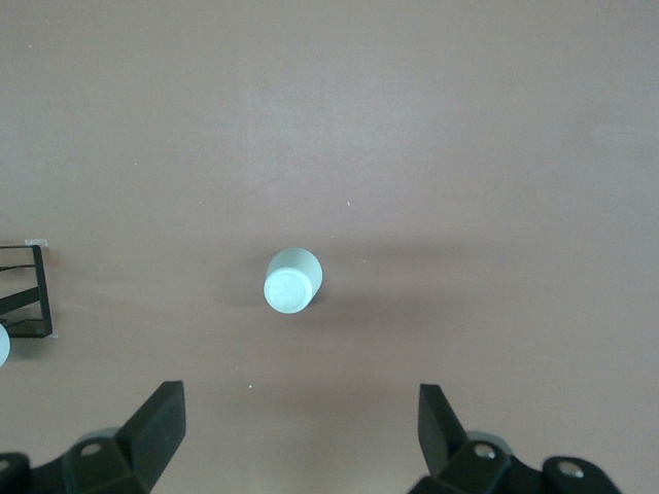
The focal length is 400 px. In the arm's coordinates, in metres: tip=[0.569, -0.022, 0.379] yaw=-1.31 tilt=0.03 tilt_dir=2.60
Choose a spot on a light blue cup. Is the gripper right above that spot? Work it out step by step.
Light blue cup: pixel (293, 278)
Spot straight below the gripper: (327, 253)
Gap right in the picture ~ -0.037 m
Gap up in the picture ~ -0.015 m
Picture right, in the arm's axes = (cos(yaw), sin(yaw)) = (cos(-1.31), sin(-1.31)) = (0.258, -0.966)
Picture up, in the arm's axes = (-sin(yaw), cos(yaw)) = (0.966, 0.258)
Move = gap right * picture right + gap up * picture up = -0.037 * (0.258, -0.966) + (-0.015) * (0.966, 0.258) = (-0.024, 0.032) m
Goal = tip + move = (0.569, -0.022) + (-0.024, 0.032) = (0.545, 0.010) m
Length of the move = sqrt((-0.024)**2 + 0.032**2) = 0.040 m
Lined up (within 0.02 m)? 0.040 >= 0.02, so no
